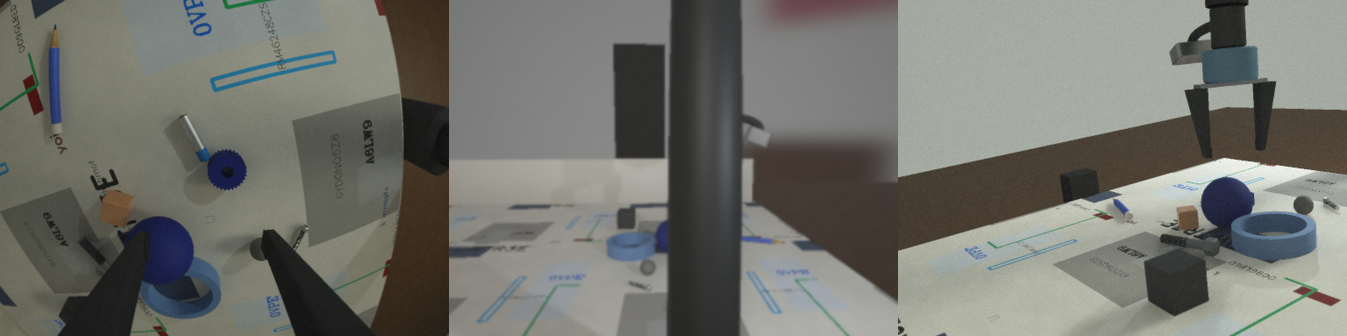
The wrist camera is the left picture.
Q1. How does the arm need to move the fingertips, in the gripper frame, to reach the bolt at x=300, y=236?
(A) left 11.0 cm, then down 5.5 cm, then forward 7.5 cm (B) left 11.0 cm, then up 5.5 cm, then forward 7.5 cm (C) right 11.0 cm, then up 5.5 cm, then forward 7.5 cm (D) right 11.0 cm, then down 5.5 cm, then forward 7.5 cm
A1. D

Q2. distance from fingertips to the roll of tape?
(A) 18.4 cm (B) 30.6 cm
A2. A

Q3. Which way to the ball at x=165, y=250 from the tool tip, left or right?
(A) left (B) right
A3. A

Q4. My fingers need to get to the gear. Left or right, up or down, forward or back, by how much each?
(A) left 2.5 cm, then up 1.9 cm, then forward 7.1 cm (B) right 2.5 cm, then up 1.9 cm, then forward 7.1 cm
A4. B

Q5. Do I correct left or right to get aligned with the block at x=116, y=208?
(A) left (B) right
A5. A

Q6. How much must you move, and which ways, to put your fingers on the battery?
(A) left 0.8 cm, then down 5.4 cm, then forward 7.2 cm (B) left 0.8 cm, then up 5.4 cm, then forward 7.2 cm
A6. B

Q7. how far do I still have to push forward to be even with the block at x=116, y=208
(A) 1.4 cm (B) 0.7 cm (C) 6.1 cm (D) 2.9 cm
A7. C

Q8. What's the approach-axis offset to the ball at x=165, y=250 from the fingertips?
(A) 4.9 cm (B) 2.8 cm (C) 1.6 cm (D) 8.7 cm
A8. B

